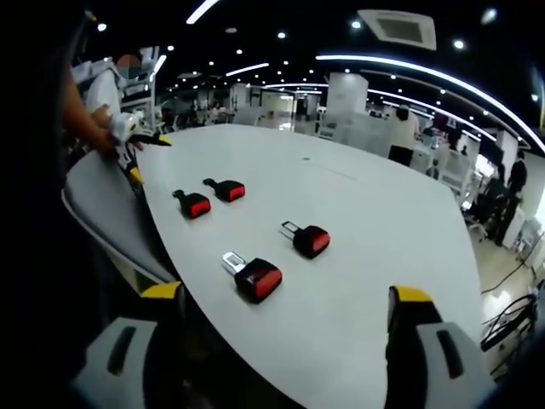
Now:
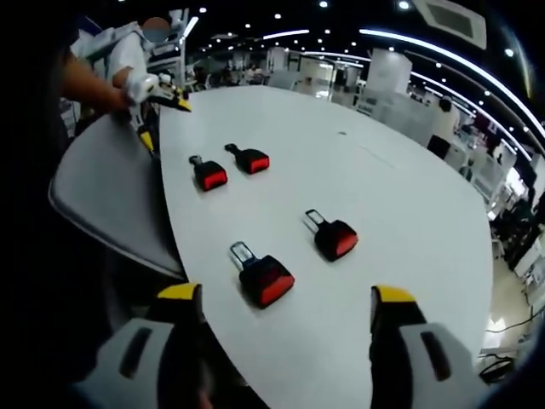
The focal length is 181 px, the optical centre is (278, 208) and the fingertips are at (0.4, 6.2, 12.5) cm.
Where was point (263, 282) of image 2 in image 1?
[255, 278]
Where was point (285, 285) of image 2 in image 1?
[274, 279]
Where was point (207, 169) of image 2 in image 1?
[191, 200]
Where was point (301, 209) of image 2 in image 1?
[278, 222]
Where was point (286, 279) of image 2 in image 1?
[274, 274]
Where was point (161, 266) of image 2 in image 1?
[162, 279]
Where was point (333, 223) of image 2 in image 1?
[306, 229]
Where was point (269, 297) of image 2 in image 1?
[262, 291]
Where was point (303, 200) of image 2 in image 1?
[278, 215]
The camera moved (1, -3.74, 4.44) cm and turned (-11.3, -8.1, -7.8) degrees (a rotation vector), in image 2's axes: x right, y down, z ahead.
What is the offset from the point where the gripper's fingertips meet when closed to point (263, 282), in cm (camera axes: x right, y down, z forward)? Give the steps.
Same point in image 1: (255, 278)
Lens distortion: small
With the camera's turn undone = (255, 278) rotated by (11.3, 8.1, 7.8) degrees = (275, 237)
Parallax in y = 237 − 282 = -45 px
Pixels from centre = 237 − 208 = 29 px
Depth = (focal length × move down − pixels from centre × move ahead) / parallax = (181 × (-3.74) − 29 × 4.44) / (-45) = (-676.94 − 128.76) / (-45) = -805.7 / (-45) = 17.9 cm
Right of the camera ≈ -1.6 cm
Down from the camera ≈ 7.8 cm
Offset = (right, down, depth) − fingertips = (-1.6, 7.8, 17.9) − (0.4, 6.2, 12.5) = (-2.0, 1.6, 5.4) cm
Between the fingers? no
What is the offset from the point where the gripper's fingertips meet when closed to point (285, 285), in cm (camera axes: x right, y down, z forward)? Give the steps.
Same point in image 1: (274, 279)
Lens distortion: small
With the camera's turn undone = (274, 279) rotated by (11.3, 8.1, 7.8) degrees = (292, 241)
Parallax in y = 241 − 285 = -44 px
Pixels from centre = 241 − 208 = 33 px
Depth = (focal length × move down − pixels from centre × move ahead) / parallax = (181 × (-3.74) − 33 × 4.44) / (-44) = (-676.94 − 146.52) / (-44) = -823.46 / (-44) = 18.7 cm
Right of the camera ≈ 0.8 cm
Down from the camera ≈ 8.4 cm
Offset = (right, down, depth) − fingertips = (0.8, 8.4, 18.7) − (0.4, 6.2, 12.5) = (0.4, 2.2, 6.2) cm
Between the fingers? no
